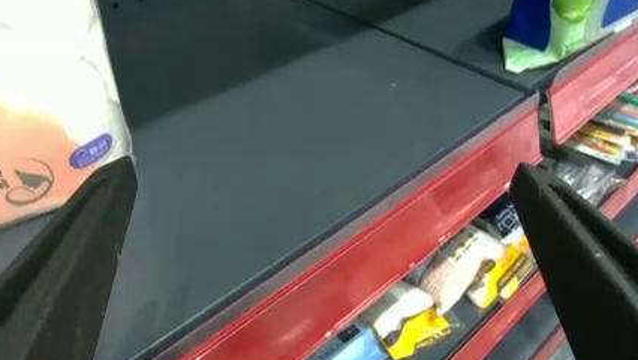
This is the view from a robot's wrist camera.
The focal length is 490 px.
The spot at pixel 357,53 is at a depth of 38.4cm.
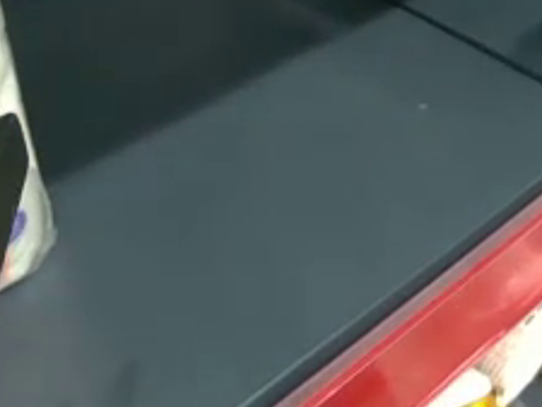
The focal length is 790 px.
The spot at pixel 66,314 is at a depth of 29.7cm.
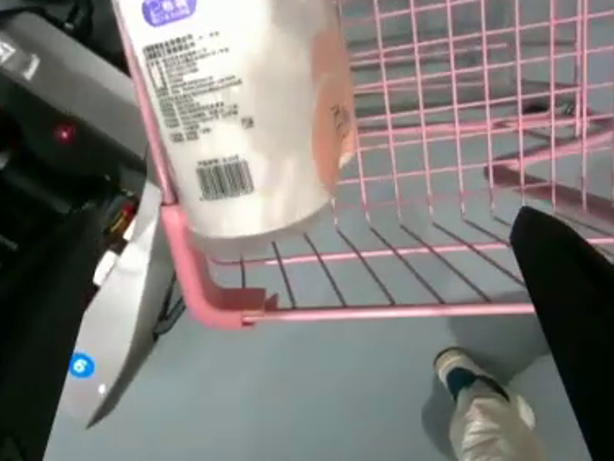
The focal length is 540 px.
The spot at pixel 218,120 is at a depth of 23.7cm.
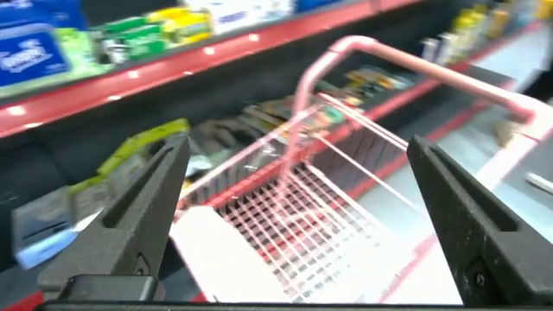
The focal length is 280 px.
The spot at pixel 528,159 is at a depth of 157.9cm.
